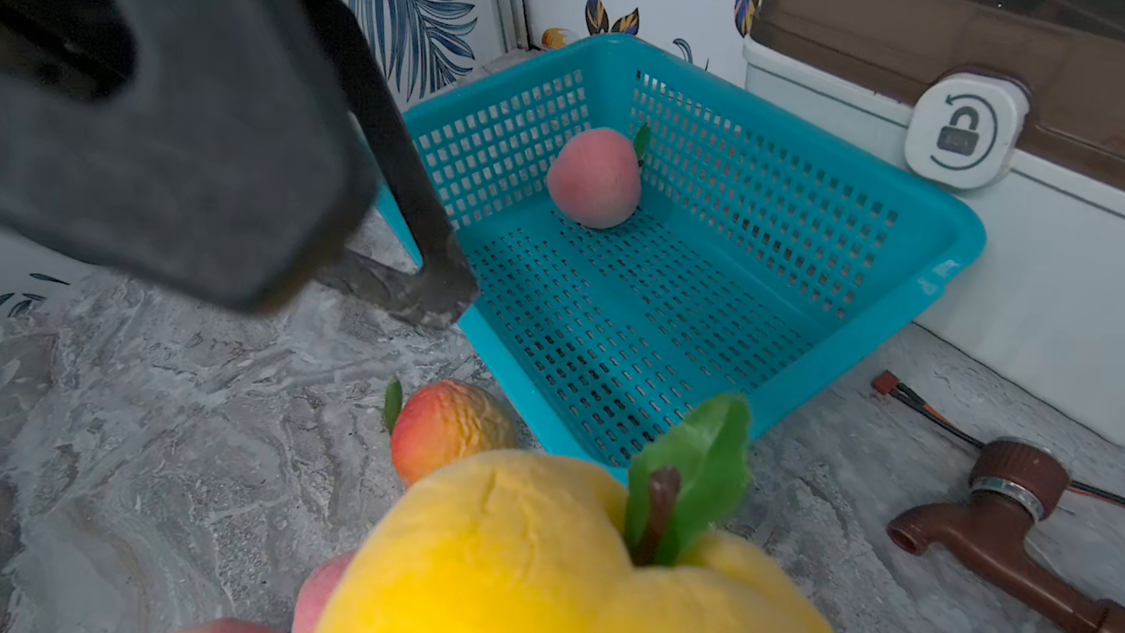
**Question:** Check whether the single pink peach measures more than 20 centimeters from side to side. Reply YES or NO.
**Answer:** NO

**Question:** Which is the closer of the two, the single pink peach or the brown faucet? Tell me briefly.
**Answer:** The brown faucet is closer to the camera.

